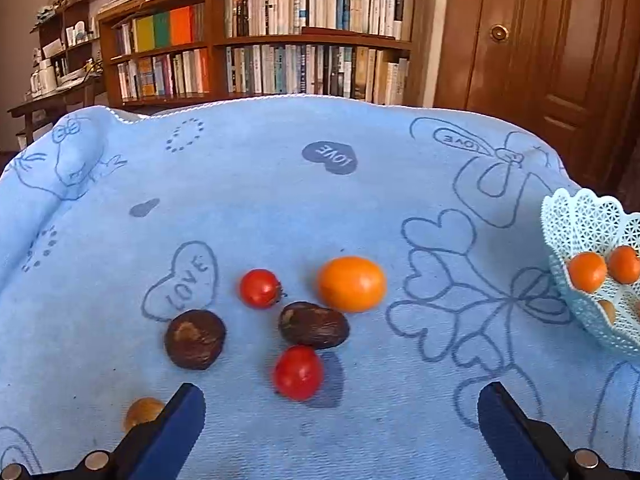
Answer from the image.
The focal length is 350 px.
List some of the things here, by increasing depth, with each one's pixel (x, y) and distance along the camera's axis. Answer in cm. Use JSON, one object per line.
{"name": "red cherry tomato", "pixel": [298, 373], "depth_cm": 17.5}
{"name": "dark brown date", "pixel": [194, 339], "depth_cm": 18.6}
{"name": "dark brown date", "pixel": [314, 326], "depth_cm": 19.0}
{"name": "orange fruit", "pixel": [348, 283], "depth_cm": 21.6}
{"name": "red cherry tomato", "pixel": [259, 288], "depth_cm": 22.0}
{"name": "orange fruit", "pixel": [587, 271], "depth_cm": 23.6}
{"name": "book", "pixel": [361, 61], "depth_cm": 101.0}
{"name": "book", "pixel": [180, 30], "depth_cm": 112.3}
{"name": "book", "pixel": [144, 26], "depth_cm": 113.8}

